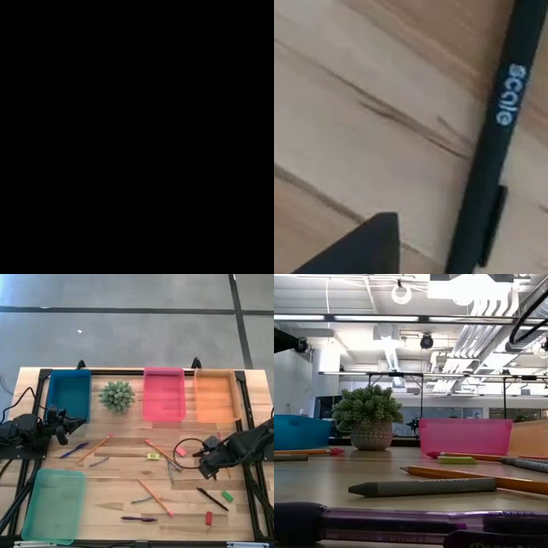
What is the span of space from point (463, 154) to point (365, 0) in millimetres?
56

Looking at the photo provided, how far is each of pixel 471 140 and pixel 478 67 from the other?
23 mm

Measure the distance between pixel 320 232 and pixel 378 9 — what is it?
77mm

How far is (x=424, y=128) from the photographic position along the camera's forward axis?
173 millimetres

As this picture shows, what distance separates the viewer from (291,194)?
7.25 inches

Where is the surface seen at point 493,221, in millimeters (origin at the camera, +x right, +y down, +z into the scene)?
(27, 28, 178)

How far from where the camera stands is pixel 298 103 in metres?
0.175

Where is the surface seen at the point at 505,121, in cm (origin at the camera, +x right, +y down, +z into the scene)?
(2.9, -0.5, 16.4)

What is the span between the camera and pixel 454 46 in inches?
6.48

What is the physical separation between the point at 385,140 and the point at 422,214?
0.028 meters

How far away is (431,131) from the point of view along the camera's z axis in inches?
6.82

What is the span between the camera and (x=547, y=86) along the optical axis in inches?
6.51

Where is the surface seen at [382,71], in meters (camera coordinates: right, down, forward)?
(-0.008, -0.020, 0.169)

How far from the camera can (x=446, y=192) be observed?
17.9 cm

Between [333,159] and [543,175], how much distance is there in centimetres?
6.8

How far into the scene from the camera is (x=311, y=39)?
168 mm

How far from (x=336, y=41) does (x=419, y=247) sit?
0.073 metres

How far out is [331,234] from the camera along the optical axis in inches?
7.37
